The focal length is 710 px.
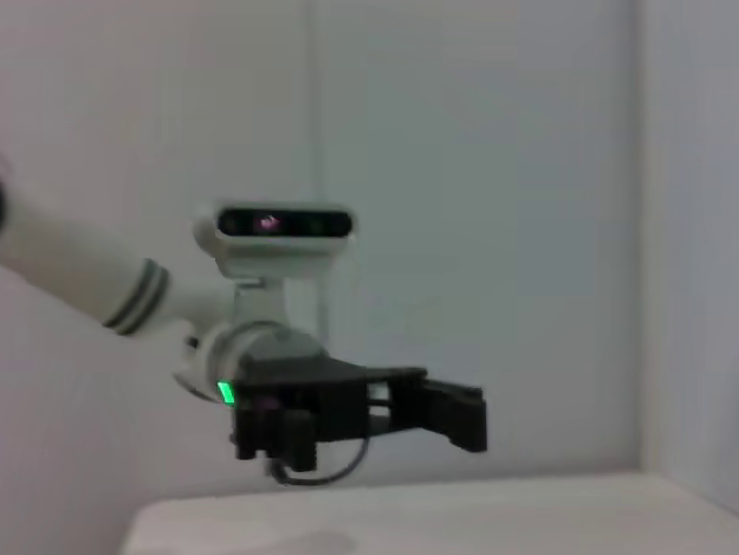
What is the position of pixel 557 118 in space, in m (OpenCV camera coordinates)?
(0.206, -0.174, 0.789)

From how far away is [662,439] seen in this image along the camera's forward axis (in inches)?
32.52

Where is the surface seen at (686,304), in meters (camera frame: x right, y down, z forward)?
(0.341, 0.029, 0.774)

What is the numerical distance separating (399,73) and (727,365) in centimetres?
44.7

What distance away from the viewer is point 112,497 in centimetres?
73.3

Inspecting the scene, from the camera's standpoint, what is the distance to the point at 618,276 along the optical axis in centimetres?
82.0

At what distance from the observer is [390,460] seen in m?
0.783

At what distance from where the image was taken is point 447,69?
75.8 centimetres

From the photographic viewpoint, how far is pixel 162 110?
70.4cm

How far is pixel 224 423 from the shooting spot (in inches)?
29.78

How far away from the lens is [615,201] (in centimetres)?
81.2

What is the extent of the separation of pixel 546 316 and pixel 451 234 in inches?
5.78

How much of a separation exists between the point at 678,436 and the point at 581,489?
0.418ft

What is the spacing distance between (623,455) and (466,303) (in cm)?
26.7

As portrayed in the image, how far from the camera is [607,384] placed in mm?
829

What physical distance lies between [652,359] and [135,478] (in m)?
0.584

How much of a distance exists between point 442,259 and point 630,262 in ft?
0.738

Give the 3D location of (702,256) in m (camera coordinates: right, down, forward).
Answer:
(0.346, -0.022, 0.747)
